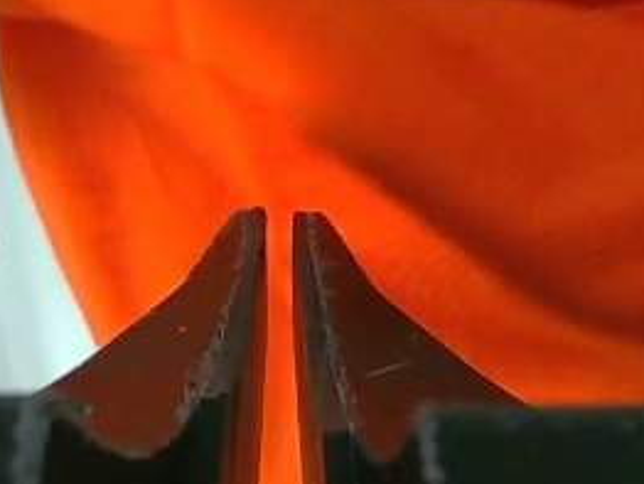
Tell me the distance from the camera to the spot at pixel (566,82). Give it in millimetres. Reply in plain English. Answer: I'd estimate 184 millimeters.
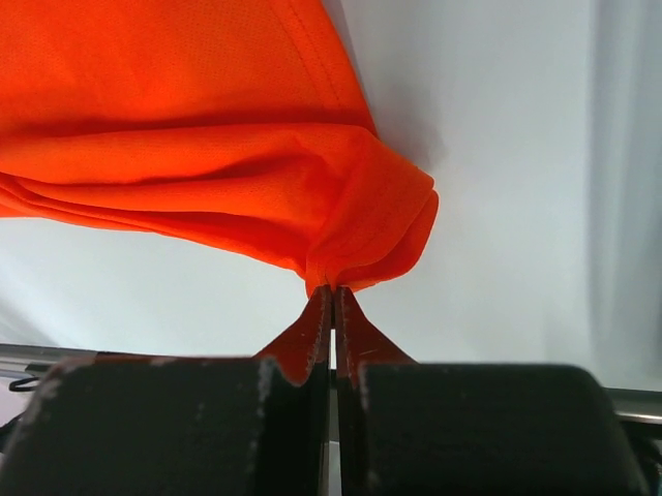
Tell me the distance from the camera to the spot at pixel (524,161). Give it in millimetres. Reply in plain English. Answer: I'd estimate 160 millimeters.
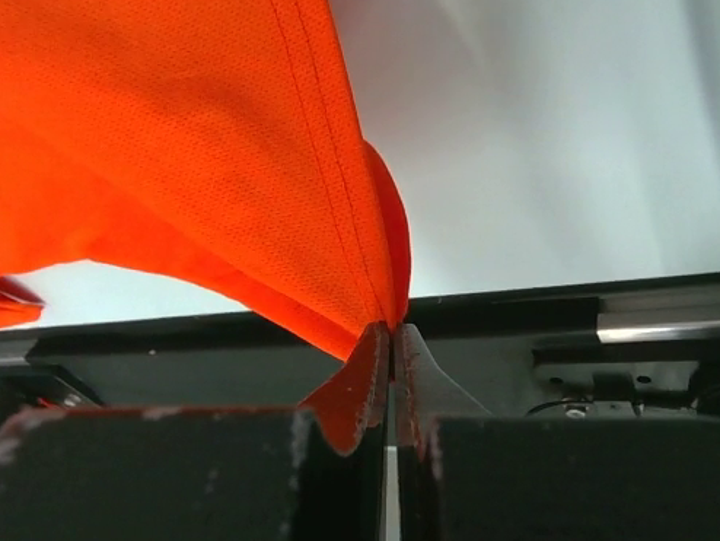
Tell me the distance from the camera to the spot at pixel (566,215). Give it in millimetres. Reply in plain English. Answer: I'd estimate 221 millimeters.
